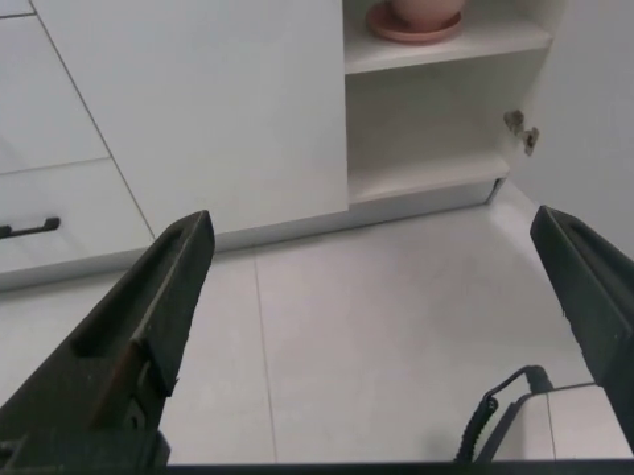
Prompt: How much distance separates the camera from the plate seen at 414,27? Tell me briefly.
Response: In this image, the depth of the plate seen at 414,27 is roughly 72.9 centimeters.

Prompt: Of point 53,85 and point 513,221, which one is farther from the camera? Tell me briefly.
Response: Of the two, point 513,221 and point 53,85, the farther is point 513,221.

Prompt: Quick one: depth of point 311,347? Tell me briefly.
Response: The camera is separated from point 311,347 by 79.7 centimeters.

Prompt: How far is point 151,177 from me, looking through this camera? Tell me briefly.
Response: Seen from the camera, point 151,177 lies at a depth of 73.9 centimeters.

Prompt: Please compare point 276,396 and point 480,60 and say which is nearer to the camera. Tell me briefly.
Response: Of point 480,60 and point 276,396, the one nearer the lens is point 276,396.

